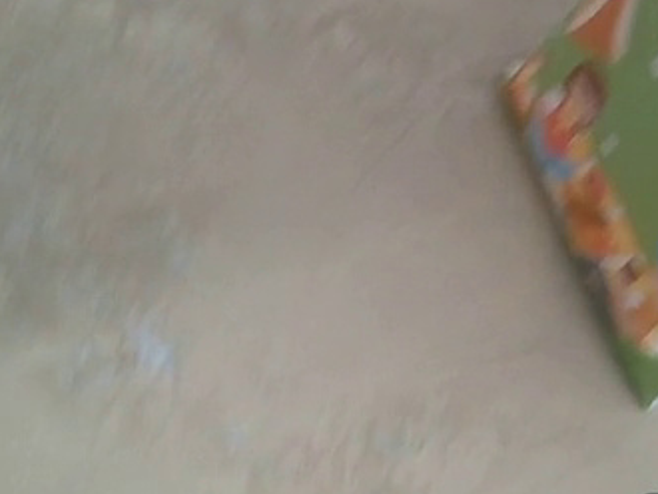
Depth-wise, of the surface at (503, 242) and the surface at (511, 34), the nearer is the surface at (503, 242).
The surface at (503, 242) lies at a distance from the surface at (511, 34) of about 14 centimetres.
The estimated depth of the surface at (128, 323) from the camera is 32 centimetres.
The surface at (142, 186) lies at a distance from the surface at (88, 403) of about 10 centimetres.
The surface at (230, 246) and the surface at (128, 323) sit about 6 centimetres from each other.
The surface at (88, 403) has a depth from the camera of 31 centimetres.
